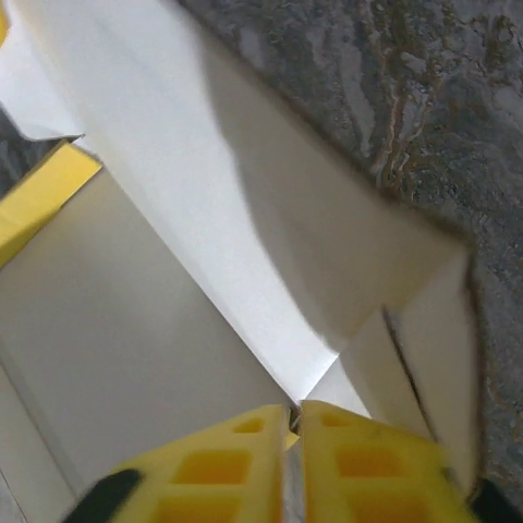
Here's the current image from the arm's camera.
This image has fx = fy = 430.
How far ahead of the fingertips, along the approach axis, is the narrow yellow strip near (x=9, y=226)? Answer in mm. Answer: 176 mm
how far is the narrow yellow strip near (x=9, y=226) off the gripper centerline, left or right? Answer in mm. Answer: 172 mm to the left
